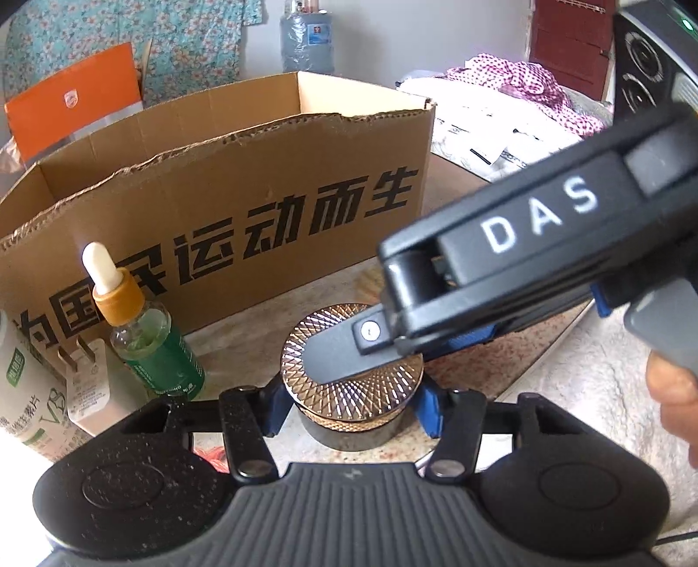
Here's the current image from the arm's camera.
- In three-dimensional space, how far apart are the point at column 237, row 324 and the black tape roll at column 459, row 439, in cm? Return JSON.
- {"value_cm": null}
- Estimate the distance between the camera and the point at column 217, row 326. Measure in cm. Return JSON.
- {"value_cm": 19.8}
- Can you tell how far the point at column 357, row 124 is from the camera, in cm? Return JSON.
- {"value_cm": 15.6}
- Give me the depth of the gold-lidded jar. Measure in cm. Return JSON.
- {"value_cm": 11.6}
